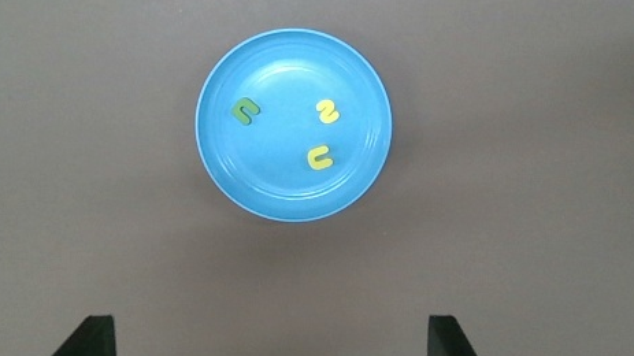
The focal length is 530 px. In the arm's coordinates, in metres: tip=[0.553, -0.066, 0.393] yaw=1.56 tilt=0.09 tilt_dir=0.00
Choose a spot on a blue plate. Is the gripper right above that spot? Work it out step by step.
Blue plate: pixel (295, 107)
Where the gripper would land: (296, 118)
Error right in the image ≈ -0.002 m
Error up in the image ≈ 0.012 m
Image right, in the arm's axes = (cos(yaw), sin(yaw)) = (cos(1.56), sin(1.56)) = (0.011, 1.000)
Image up, in the arm's axes = (-sin(yaw), cos(yaw)) = (-1.000, 0.011)
Move = error right × image right + error up × image up = -0.002 × (0.011, 1.000) + 0.012 × (-1.000, 0.011) = (-0.012, -0.002) m
Goal = tip + move = (0.553, -0.066) + (-0.012, -0.002) = (0.541, -0.068) m
Distance to move = √((-0.012)² + (-0.002)²) = 0.012 m
Lined up (within 0.02 m)? 0.012 < 0.02, so yes
